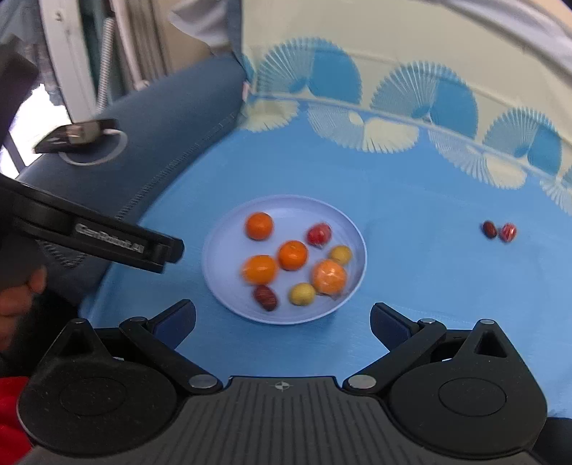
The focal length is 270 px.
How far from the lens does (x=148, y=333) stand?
76 mm

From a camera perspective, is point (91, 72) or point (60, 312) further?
point (91, 72)

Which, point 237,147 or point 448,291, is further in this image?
point 237,147

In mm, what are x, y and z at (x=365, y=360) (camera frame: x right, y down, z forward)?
(83, 132, 247)

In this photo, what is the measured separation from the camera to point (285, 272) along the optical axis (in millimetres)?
327

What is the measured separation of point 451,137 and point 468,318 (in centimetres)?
47.4

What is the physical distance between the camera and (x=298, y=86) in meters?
0.612

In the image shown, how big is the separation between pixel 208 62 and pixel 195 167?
1.142 ft

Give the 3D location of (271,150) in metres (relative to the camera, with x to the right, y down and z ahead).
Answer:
(-0.029, -0.171, 0.543)

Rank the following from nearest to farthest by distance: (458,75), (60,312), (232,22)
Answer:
(60,312), (458,75), (232,22)

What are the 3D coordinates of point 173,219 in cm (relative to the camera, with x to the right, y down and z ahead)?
(-17.7, -2.1, 40.0)

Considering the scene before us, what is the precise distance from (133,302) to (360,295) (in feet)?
0.936

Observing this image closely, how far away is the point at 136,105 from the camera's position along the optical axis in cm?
39.8

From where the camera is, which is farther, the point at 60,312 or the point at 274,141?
the point at 274,141

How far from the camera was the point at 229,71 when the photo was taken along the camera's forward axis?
0.580 meters

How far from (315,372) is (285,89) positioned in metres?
0.635

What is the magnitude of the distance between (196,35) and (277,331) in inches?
31.34

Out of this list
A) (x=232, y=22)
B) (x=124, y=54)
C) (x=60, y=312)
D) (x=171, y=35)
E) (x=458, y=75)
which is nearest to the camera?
(x=60, y=312)

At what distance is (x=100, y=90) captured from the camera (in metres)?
0.587

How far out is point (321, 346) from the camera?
0.262 metres

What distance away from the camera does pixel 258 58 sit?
59.2 cm

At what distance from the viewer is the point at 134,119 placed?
372mm

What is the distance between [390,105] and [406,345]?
64.5 cm
